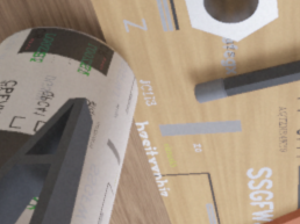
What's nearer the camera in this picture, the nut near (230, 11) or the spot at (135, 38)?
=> the nut near (230, 11)
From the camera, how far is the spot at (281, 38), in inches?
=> 6.8 inches
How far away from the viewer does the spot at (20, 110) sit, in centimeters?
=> 14.9 centimeters
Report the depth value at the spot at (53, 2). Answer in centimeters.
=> 17.8 centimeters
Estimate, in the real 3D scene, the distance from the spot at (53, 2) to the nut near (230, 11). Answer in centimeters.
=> 7.4 centimeters
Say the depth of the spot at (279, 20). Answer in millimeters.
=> 165 millimeters
